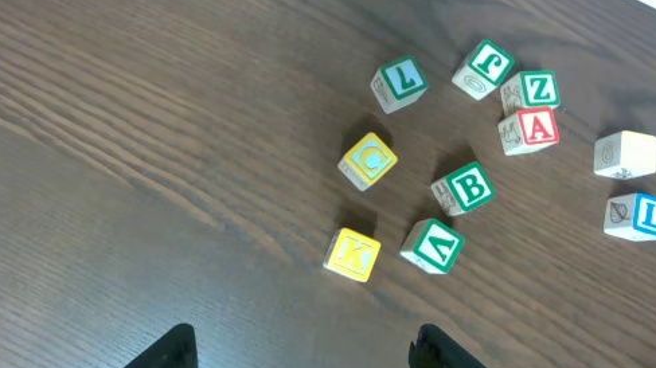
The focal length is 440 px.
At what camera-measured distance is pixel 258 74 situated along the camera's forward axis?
35.4 cm

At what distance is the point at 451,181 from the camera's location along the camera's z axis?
32.9cm

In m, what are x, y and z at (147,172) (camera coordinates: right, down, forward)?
(-0.138, -0.009, 0.326)

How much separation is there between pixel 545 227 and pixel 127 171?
1.101ft

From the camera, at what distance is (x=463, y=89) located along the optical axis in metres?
0.376

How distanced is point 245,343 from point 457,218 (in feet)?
0.628

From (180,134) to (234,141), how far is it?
4.2cm

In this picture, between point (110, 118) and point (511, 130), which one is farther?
point (511, 130)

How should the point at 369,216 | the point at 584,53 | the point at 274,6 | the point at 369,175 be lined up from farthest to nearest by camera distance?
the point at 584,53 > the point at 274,6 > the point at 369,216 > the point at 369,175

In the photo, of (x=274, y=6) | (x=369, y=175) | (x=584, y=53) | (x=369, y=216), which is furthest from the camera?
(x=584, y=53)

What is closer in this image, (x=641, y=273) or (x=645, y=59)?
(x=641, y=273)

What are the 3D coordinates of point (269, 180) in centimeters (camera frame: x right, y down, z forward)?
(-4.6, -0.2, 33.9)

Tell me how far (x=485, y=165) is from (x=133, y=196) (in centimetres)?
28.1

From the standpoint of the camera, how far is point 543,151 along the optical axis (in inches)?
14.86

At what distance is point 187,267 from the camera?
1.042 ft

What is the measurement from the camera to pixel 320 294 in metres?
0.328

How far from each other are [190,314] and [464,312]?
20.9cm

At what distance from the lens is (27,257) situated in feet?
0.991

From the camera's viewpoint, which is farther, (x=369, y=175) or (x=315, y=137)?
(x=315, y=137)

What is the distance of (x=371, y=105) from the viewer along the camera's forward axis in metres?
0.363

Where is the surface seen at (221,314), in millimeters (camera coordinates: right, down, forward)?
(-79, 97, 315)

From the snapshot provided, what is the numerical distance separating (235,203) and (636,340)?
0.337 meters

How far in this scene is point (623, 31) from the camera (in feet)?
1.352
